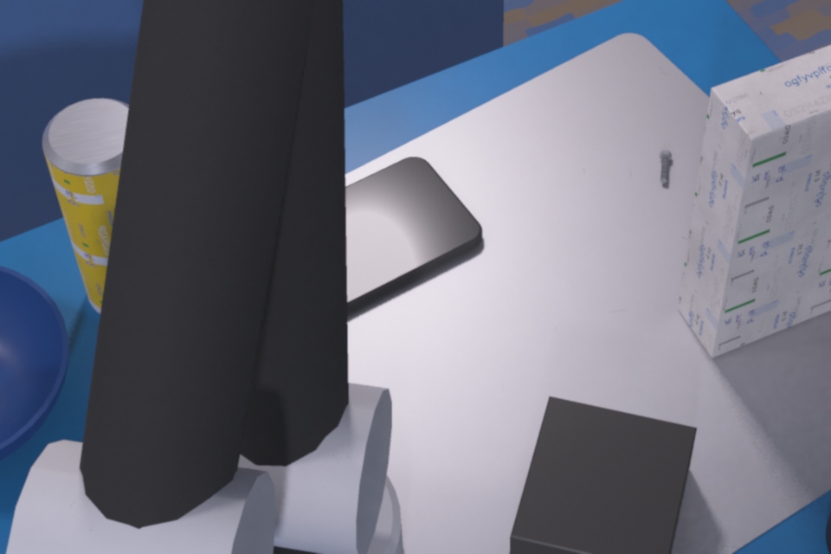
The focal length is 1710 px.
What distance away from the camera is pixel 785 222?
86.4 centimetres

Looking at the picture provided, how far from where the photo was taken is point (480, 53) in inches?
60.39

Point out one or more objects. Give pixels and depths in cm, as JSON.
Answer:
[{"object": "bolt", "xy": [665, 159], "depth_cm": 102.0}]

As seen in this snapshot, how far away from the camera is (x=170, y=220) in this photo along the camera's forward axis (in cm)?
61.6

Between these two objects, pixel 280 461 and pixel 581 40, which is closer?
pixel 280 461

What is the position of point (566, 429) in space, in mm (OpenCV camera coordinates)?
(76, 77, 864)

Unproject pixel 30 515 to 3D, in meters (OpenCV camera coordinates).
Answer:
(-0.148, 0.092, 0.656)

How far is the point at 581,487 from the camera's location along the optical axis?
84.4 centimetres

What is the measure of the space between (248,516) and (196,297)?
0.314 ft

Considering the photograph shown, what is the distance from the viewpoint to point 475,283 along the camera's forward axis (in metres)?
0.974

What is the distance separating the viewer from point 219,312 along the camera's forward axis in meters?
0.630

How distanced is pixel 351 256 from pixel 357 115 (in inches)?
4.68

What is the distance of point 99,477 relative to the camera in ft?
2.143

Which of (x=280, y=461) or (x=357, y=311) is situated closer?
(x=280, y=461)

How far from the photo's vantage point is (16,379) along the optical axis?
939 mm

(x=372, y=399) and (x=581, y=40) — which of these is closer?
(x=372, y=399)

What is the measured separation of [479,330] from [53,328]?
234 mm

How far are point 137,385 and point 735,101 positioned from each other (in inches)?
13.13
